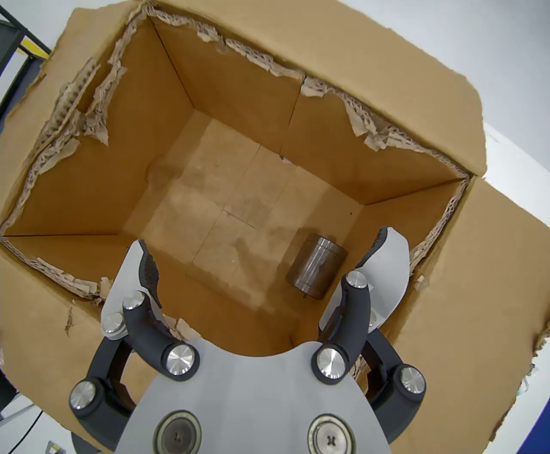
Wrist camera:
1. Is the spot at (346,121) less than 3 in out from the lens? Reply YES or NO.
NO.
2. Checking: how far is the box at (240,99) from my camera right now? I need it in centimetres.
21.8 cm.
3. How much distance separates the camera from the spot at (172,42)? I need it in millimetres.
181 mm.
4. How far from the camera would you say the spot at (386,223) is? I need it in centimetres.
21.3 cm.
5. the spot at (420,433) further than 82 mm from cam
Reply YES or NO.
YES.
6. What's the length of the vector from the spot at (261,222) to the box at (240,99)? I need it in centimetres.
15.6 cm.
